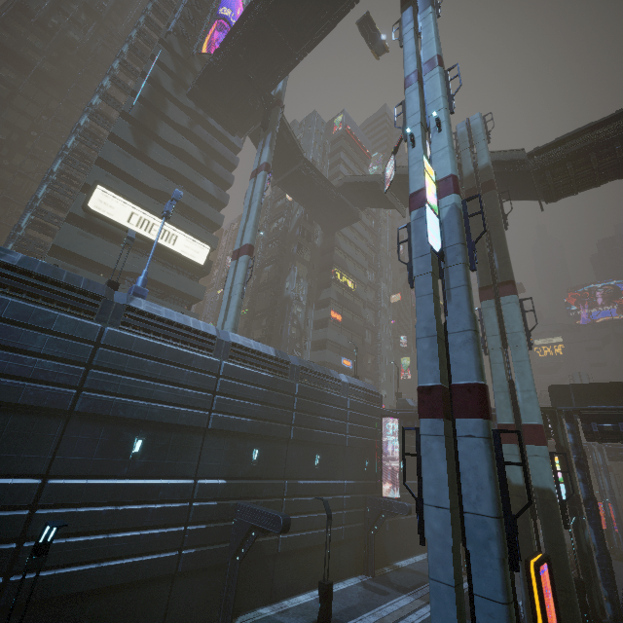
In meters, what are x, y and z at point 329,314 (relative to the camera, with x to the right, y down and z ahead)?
(2.42, 0.46, 41.84)

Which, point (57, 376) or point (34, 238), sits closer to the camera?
point (57, 376)

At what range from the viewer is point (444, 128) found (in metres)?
14.8

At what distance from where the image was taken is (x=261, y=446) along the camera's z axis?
1855 centimetres

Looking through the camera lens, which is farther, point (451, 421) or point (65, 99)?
point (65, 99)

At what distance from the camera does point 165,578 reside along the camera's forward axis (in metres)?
13.5

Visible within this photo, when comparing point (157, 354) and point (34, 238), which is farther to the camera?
point (34, 238)

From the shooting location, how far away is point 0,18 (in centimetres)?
4606

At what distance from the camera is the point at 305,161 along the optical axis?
3703cm

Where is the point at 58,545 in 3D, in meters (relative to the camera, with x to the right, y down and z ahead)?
(-9.05, 8.39, 11.16)

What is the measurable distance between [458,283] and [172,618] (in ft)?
60.3

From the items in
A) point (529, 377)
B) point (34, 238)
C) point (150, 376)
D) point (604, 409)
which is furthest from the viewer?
point (34, 238)

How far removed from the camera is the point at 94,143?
30.1m

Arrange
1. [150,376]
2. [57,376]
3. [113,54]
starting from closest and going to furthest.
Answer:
[57,376]
[150,376]
[113,54]

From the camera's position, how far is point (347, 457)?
2405 centimetres

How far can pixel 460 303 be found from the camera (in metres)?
11.2

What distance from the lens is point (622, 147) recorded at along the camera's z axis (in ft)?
69.7

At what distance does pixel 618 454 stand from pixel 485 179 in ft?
136

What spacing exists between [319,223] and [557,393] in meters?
34.0

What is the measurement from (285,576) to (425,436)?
47.3 feet

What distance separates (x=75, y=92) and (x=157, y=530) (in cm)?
6828

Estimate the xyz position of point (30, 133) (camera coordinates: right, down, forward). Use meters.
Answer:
(-41.61, -26.32, 46.16)

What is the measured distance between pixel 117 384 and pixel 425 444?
12.7m
